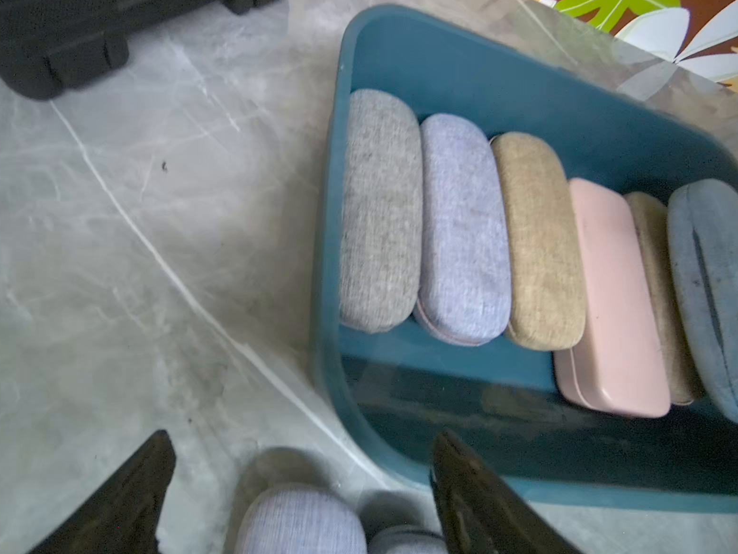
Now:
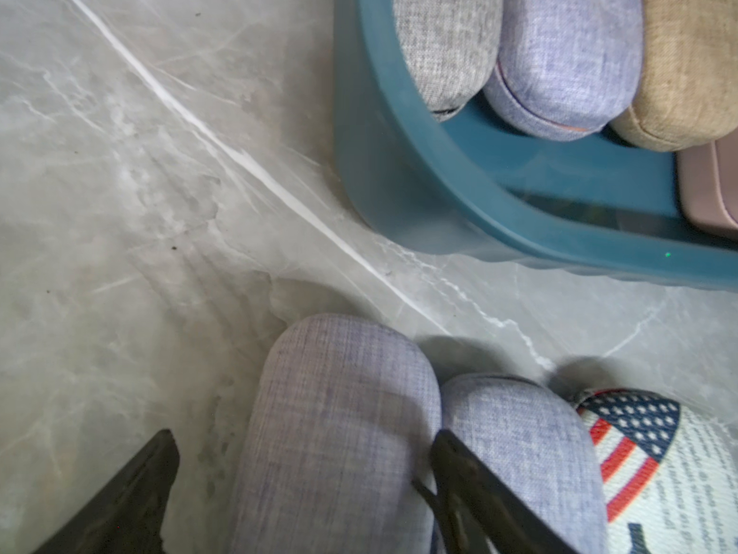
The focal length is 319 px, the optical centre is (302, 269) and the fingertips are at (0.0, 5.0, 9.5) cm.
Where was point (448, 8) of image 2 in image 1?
[383, 274]
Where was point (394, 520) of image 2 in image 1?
out of view
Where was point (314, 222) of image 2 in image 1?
[292, 398]
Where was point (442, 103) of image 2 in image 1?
[380, 329]
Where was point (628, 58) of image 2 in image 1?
[500, 302]
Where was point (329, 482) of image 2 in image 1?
out of view
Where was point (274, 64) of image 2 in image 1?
[272, 279]
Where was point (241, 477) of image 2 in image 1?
out of view
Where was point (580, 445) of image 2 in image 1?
out of view
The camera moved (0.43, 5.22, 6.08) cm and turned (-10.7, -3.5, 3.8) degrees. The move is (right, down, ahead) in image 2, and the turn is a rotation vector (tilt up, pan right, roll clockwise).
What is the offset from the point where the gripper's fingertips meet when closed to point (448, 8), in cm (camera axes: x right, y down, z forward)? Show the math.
Match in image 1: (383, 274)
Lens distortion: small, but non-square pixels can throw off triangulation
Depth ≈ 11.2 cm
Right of the camera ≈ 5.1 cm
Down from the camera ≈ -8.6 cm
Offset = (right, down, depth) − fingertips = (5.1, -8.6, 11.2) − (0.0, 5.0, 9.5) = (5.1, -13.6, 1.7) cm
Would the fingertips close on that exact spot? no
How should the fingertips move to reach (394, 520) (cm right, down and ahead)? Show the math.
Match in image 1: out of view, so can't triangulate
Depth ≈ 8.6 cm
Right of the camera ≈ 2.5 cm
Down from the camera ≈ 6.3 cm
Offset = (right, down, depth) − fingertips = (2.5, 6.3, 8.6) − (0.0, 5.0, 9.5) = (2.5, 1.3, -0.9) cm
Would the fingertips close on that exact spot? maybe
